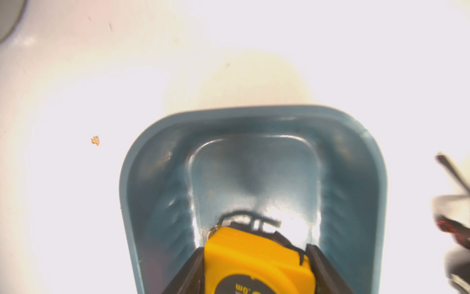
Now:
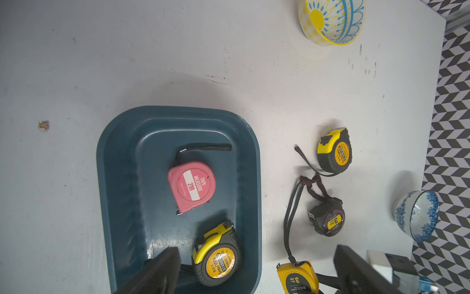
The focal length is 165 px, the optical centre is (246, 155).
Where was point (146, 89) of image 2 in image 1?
[195, 80]
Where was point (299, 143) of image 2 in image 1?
[449, 149]
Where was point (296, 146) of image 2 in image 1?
[439, 155]
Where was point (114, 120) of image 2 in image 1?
[139, 142]
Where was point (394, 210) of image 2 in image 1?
out of view
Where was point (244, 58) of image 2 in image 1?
out of view
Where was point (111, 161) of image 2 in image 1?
[145, 200]
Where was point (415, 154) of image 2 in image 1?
out of view
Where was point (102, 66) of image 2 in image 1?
[142, 56]
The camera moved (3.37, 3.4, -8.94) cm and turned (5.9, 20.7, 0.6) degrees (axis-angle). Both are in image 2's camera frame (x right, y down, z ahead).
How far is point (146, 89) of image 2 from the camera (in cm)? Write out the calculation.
In image 1: (195, 80)
Lens distortion: small, but non-square pixels can throw off triangulation
Estimated depth ≈ 22.6 cm
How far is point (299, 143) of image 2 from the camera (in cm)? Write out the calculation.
In image 1: (449, 149)
Lens distortion: small
Corrected for the turn = (449, 149) rotated by (-5.9, -20.7, -0.6) degrees = (342, 164)
Disparity in x = 342 − 299 = 43 px
Pixels from centre = 342 − 246 = 96 px
Depth = (focal length × move right − pixels from centre × move ahead) / disparity = (165 × 3.37 − 96 × (-8.94)) / 43 = (556.05 − (-858.24)) / 43 = 1414.29 / 43 = 32.9 cm
